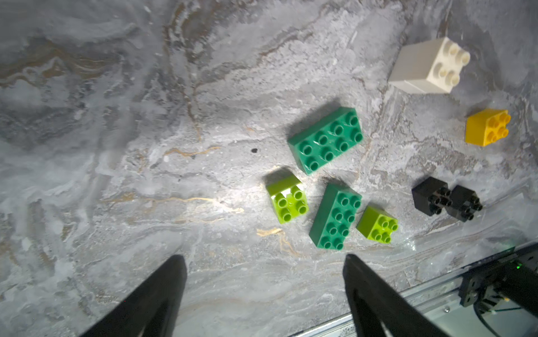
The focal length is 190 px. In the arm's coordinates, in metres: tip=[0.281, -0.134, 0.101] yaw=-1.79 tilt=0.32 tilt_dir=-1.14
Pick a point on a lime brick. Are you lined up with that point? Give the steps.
Lime brick: at (378, 225)
Where the gripper would land: (241, 192)
Offset right in the image ≈ 0.148 m
Offset up in the image ≈ -0.048 m
Image right, in the arm's axes = (cos(yaw), sin(yaw)) = (cos(-1.79), sin(-1.79)) = (-0.217, -0.976)
Image up, in the arm's axes = (-sin(yaw), cos(yaw)) = (0.976, -0.217)
Move = offset right * image right + offset up * image up = 0.148 * (-0.217, -0.976) + (-0.048) * (0.976, -0.217) = (-0.079, -0.134) m
Target = tip + move = (0.281, -0.134) + (-0.079, -0.134) = (0.202, -0.268) m
Distance to move = sqrt((-0.079)^2 + (-0.134)^2) = 0.156 m
Lined up (within 0.02 m)? 0.156 >= 0.02, so no
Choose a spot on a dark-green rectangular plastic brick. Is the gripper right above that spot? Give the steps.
Dark-green rectangular plastic brick: at (318, 144)
Where the gripper would land: (241, 192)
Offset right in the image ≈ 0.063 m
Offset up in the image ≈ 0.043 m
Image right, in the arm's axes = (cos(yaw), sin(yaw)) = (cos(-1.79), sin(-1.79)) = (-0.217, -0.976)
Image up, in the arm's axes = (-sin(yaw), cos(yaw)) = (0.976, -0.217)
Move = offset right * image right + offset up * image up = 0.063 * (-0.217, -0.976) + 0.043 * (0.976, -0.217) = (0.028, -0.071) m
Target = tip + move = (0.281, -0.134) + (0.028, -0.071) = (0.309, -0.205) m
Distance to move = sqrt(0.028^2 + (-0.071)^2) = 0.076 m
Lined up (within 0.02 m)? 0.076 >= 0.02, so no
